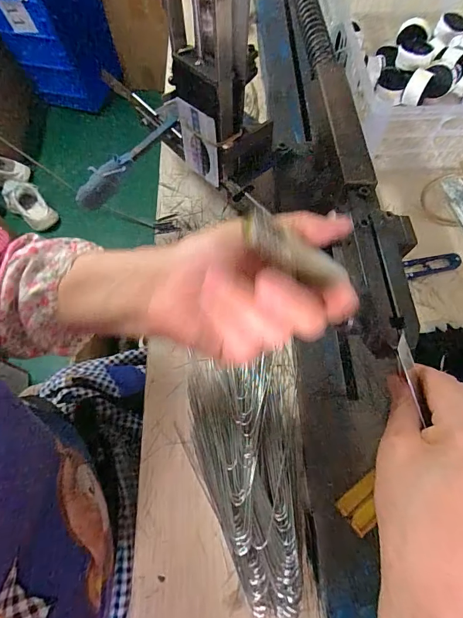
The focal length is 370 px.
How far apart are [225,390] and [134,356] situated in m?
0.17

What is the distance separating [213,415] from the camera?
1.249 ft

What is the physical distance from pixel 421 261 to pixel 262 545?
0.36 m

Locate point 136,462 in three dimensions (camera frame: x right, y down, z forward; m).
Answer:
(-0.096, 0.156, 0.397)

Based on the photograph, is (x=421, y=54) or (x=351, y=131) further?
(x=421, y=54)

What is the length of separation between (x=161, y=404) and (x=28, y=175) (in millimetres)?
1275

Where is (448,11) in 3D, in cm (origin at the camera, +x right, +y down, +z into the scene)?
(36.4, -50.0, 55.7)

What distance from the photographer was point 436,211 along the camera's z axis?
0.47 m

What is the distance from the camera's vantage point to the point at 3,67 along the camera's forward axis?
138.9 centimetres

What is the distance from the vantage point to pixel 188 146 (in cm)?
39.6

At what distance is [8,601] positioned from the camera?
0.21 m

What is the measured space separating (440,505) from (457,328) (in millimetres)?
293

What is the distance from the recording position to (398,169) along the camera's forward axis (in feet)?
1.61

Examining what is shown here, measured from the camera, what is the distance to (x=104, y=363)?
494 mm

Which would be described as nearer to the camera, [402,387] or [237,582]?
[402,387]

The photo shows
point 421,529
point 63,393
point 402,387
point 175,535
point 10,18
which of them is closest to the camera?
point 421,529

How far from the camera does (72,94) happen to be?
4.726 ft

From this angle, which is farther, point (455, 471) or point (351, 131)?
point (351, 131)

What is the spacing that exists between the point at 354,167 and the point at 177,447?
314 mm

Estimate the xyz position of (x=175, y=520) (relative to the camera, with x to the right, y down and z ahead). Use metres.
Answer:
(-0.050, 0.194, 0.360)

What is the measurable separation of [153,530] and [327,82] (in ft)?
1.50

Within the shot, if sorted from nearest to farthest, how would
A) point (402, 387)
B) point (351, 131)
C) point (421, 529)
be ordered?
point (421, 529) → point (402, 387) → point (351, 131)

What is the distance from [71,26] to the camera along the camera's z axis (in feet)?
4.01
